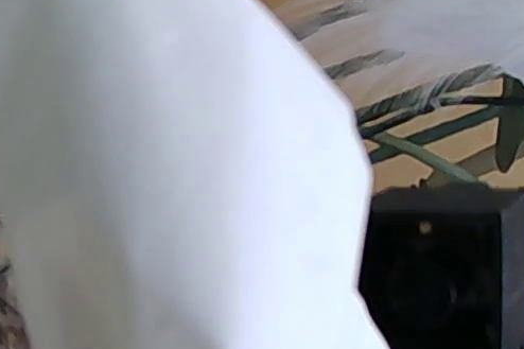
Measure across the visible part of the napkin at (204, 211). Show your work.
Actual size ≈ 4.1 cm
Endpoints: (10, 259), (370, 170)
Size in pixels = √((370 − 10)² + (259 − 170)²) = 371 px
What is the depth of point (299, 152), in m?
0.068
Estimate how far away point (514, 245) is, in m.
0.156
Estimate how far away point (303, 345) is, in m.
0.070
